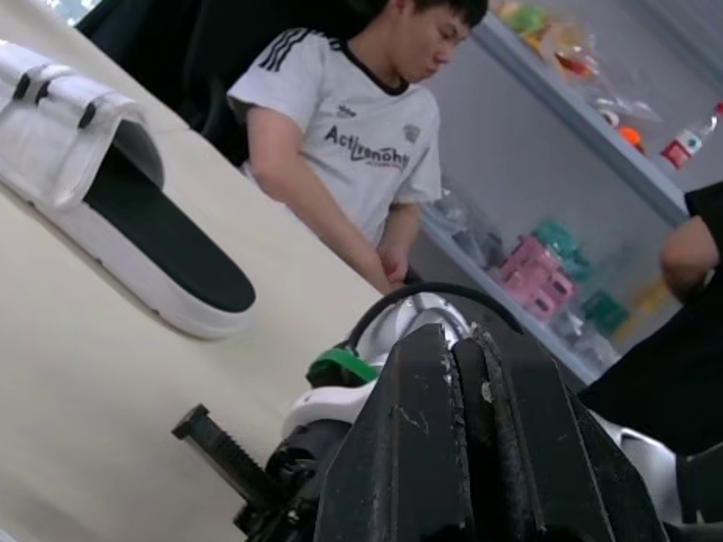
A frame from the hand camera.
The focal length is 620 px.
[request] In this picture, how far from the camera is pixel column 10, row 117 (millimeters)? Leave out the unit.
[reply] 359
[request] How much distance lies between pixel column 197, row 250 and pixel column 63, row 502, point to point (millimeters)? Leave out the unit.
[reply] 205
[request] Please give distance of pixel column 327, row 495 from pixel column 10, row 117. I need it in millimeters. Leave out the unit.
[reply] 371
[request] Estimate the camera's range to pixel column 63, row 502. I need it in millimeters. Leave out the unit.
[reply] 226
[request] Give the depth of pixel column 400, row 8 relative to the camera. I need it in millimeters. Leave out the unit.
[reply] 1176
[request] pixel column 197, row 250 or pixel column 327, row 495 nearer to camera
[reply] pixel column 327, row 495
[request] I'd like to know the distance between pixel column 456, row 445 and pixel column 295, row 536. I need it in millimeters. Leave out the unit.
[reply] 151
